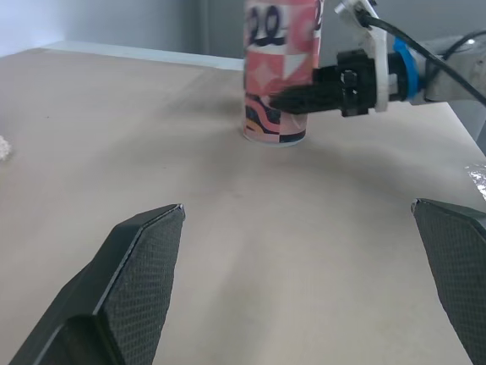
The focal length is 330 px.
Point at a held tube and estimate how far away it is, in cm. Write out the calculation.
Pixel: (281, 76)
Edge pixels: (244, 70), (313, 72)
Apparent size = √((313 - 244)² + (72 - 70)²) = 69 px
True size ≈ 6.7 cm
Depth = focal length × true size / apparent size = 330 × 6.7 / 69 = 32.0 cm
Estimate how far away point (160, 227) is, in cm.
8.2
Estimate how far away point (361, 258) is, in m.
0.231
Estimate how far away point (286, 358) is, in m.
0.171
